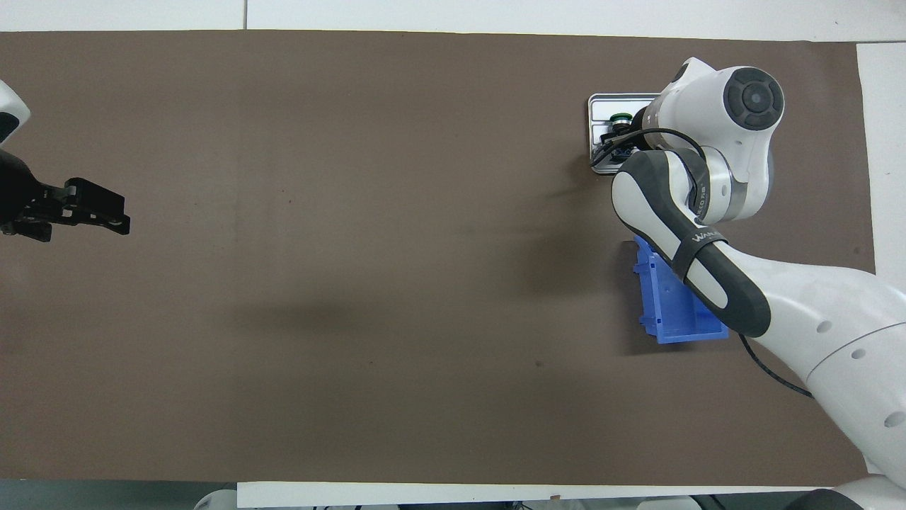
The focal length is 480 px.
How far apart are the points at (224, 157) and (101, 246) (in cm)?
26.3
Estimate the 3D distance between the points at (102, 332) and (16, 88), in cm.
47.7
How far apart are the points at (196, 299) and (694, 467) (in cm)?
89.8
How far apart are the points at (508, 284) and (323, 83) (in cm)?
49.5
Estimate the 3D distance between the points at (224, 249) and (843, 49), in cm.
117.2
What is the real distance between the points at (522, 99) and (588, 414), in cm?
56.8
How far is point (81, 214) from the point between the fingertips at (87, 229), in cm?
7.6
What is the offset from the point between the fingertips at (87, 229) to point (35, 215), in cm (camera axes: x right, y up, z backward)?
1.9, 0.8, 9.1
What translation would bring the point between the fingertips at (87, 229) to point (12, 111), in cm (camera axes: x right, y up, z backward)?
7.0, 8.3, 17.1
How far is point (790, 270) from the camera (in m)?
0.438
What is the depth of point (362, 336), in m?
0.841
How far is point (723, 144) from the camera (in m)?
0.548
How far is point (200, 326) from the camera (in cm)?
83.6
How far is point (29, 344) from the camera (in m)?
0.835
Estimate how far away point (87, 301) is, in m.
0.842
